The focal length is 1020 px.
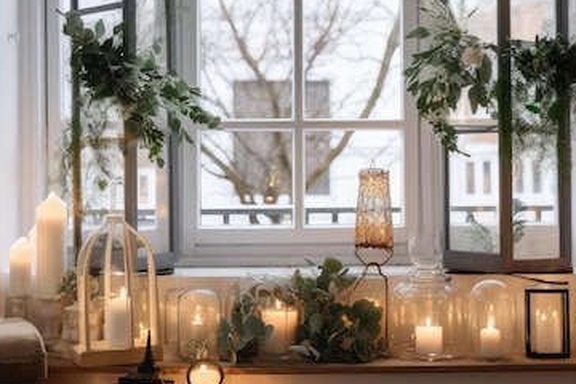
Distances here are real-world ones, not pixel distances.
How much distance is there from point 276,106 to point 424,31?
68cm

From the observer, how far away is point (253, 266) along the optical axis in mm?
3621

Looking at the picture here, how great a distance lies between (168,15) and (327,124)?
2.25ft

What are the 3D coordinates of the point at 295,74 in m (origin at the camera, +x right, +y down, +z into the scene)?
(0.03, -0.42, 3.64)

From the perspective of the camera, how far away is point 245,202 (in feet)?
12.1

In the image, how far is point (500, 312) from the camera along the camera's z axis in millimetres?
3245

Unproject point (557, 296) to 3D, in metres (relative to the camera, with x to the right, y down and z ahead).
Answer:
(0.85, 0.33, 3.22)

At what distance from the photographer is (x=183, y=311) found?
3276 mm

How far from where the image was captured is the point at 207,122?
3.40 meters

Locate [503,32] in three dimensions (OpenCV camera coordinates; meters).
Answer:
(0.69, -0.51, 3.27)

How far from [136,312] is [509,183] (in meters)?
1.25

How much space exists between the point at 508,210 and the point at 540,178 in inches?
5.9

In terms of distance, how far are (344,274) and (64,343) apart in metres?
0.90

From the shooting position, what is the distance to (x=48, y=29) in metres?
3.62

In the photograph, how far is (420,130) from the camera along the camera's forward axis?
11.9ft

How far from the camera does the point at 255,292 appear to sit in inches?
128

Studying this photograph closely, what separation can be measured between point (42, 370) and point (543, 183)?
1659 millimetres

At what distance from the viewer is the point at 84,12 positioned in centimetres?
338
